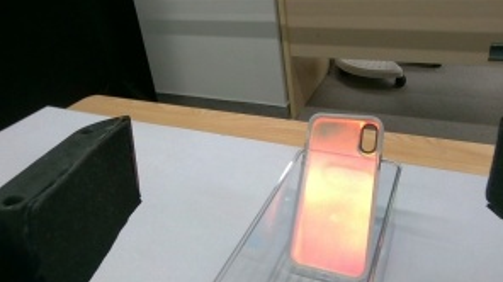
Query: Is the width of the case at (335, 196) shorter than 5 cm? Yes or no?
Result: No.
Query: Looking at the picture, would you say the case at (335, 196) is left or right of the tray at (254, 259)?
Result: Right.
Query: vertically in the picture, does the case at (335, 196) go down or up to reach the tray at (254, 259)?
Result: Down.
